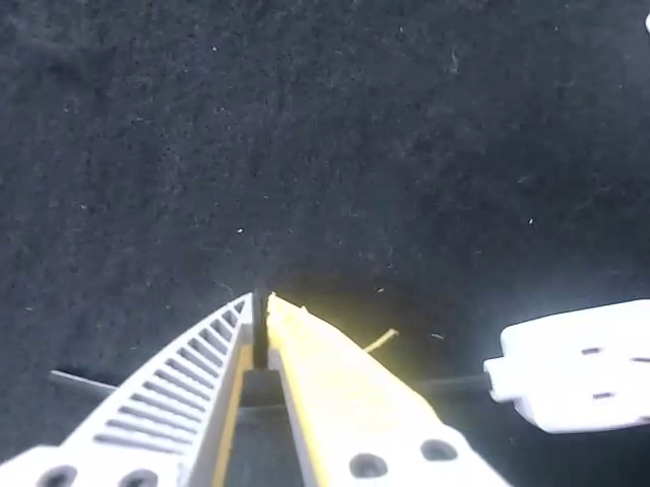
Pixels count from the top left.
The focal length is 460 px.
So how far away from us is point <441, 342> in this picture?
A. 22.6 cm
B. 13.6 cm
B
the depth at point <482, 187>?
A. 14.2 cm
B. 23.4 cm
A
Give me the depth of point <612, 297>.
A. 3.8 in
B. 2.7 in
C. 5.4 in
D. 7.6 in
C
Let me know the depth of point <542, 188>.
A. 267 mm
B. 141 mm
B
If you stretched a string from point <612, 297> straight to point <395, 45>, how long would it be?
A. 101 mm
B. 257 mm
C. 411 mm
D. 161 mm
A
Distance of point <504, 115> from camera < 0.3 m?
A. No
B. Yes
B
